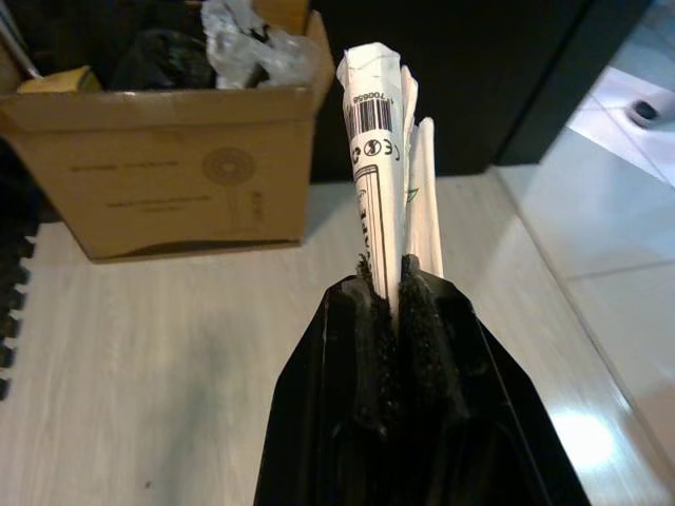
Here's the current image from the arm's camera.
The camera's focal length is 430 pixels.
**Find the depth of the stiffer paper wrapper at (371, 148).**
Approximately 106 millimeters.

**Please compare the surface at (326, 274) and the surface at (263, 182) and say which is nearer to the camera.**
The surface at (263, 182).

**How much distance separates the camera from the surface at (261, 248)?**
Approximately 864 millimeters.

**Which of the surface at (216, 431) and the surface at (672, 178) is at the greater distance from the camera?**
The surface at (672, 178).

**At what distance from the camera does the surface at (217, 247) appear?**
Approximately 850 millimeters.

